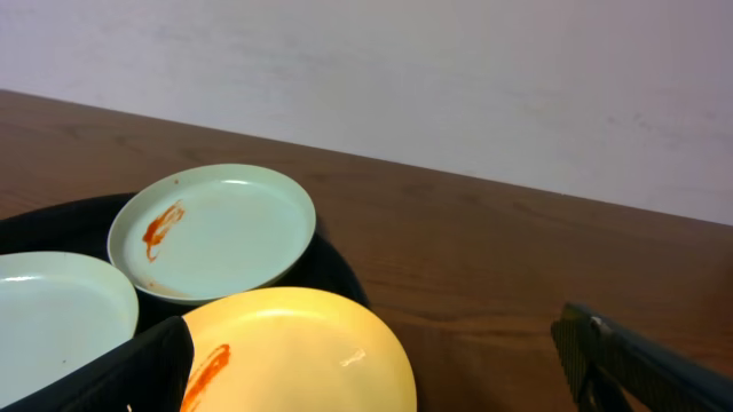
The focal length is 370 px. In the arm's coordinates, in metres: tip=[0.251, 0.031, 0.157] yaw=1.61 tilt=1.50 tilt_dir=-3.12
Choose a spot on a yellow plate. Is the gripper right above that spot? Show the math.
Yellow plate: pixel (309, 355)
Going straight down, the gripper lands: below the picture
Gap right in the picture ≈ -0.018 m
Gap up in the picture ≈ 0.111 m
Picture right, in the arm's axes = (cos(yaw), sin(yaw)) = (cos(1.61), sin(1.61)) = (-0.039, 0.999)
Picture up, in the arm's axes = (-sin(yaw), cos(yaw)) = (-0.999, -0.039)
Move = gap right × picture right + gap up × picture up = -0.018 × (-0.039, 0.999) + 0.111 × (-0.999, -0.039) = (-0.110, -0.022) m
Goal = tip + move = (0.251, 0.031) + (-0.110, -0.022) = (0.141, 0.009) m
Distance to move = √((-0.110)² + (-0.022)²) = 0.112 m
Lined up (within 0.02 m)? 0.112 ≥ 0.02, so no
